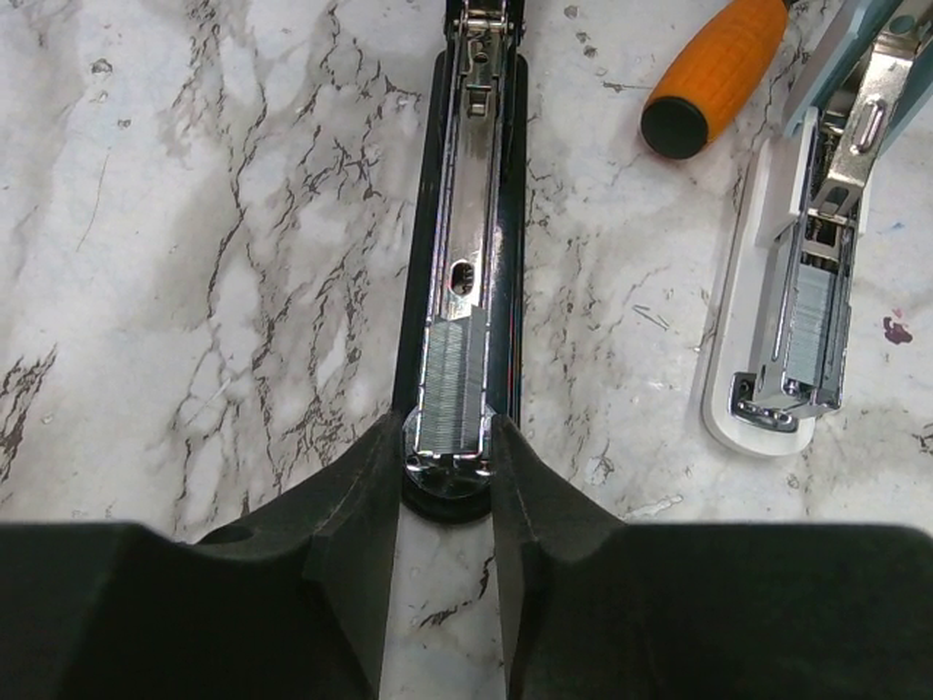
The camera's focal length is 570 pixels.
With respect to the gripper tips, the lateral displacement of the stapler @ [863, 86] is 110mm to the right.
Seen from the wrist camera, the orange screwdriver handle is offset from the fingertips by 79mm to the right.
